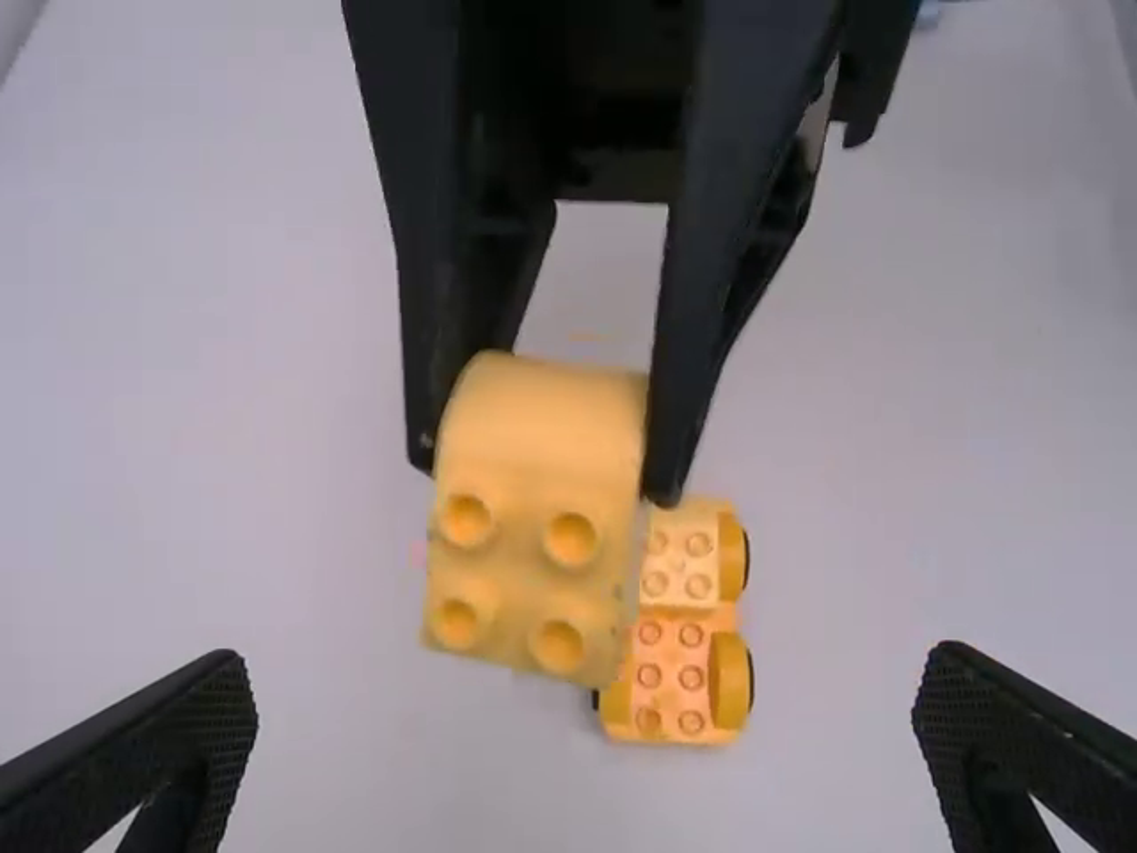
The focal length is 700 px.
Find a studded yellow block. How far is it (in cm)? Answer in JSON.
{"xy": [535, 532], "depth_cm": 10.2}
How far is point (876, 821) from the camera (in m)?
0.267
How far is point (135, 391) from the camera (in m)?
0.330
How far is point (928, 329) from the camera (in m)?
0.350
